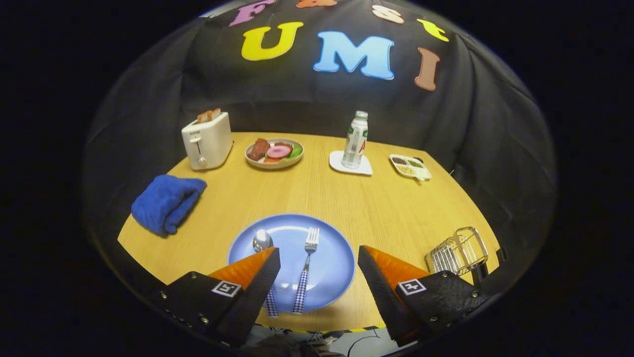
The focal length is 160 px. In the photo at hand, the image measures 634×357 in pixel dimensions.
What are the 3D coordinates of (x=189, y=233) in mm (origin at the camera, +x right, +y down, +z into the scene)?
(-285, 121, 250)

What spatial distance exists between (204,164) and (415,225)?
2.067 ft

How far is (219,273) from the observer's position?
0.08m

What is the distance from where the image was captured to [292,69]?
508mm

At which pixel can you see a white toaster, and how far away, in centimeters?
[206,140], 38.2 centimeters

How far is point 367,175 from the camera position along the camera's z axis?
48.1 centimetres

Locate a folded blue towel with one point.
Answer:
(166, 203)

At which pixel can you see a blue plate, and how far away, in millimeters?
(331, 258), 247 millimeters

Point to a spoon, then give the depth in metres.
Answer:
(262, 241), 0.243 metres

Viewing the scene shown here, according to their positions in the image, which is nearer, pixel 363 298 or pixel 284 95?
pixel 363 298

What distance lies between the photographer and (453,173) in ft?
2.18

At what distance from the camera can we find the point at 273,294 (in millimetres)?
178

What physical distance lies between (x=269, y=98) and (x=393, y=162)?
24.08 inches

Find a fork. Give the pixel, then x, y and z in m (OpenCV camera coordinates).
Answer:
(305,270), at (-0.023, 0.155, 0.223)

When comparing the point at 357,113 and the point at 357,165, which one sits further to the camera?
the point at 357,165

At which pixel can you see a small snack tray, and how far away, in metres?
(410, 166), 0.532 metres

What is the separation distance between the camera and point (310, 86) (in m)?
0.57

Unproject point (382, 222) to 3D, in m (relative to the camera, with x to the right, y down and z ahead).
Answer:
(0.135, 0.094, 0.327)

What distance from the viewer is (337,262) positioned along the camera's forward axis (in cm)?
23.9

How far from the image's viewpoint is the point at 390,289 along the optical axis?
71mm

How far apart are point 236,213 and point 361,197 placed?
30.1 cm

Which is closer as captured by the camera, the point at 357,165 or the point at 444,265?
the point at 444,265

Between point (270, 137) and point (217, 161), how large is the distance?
31.4 centimetres
